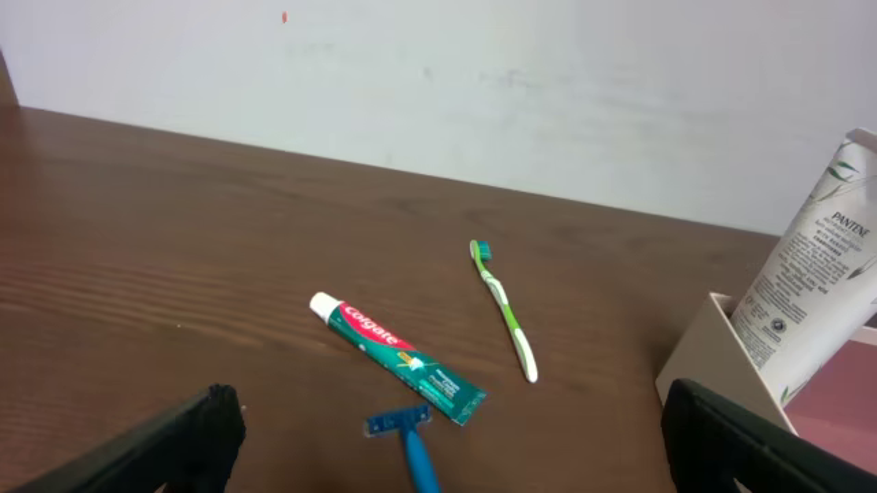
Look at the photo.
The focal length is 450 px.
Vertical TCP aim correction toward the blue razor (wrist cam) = down
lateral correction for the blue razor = left
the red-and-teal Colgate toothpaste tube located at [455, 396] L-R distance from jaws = 0.9 cm right
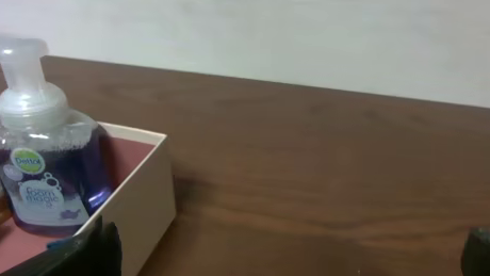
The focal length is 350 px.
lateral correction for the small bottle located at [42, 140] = left
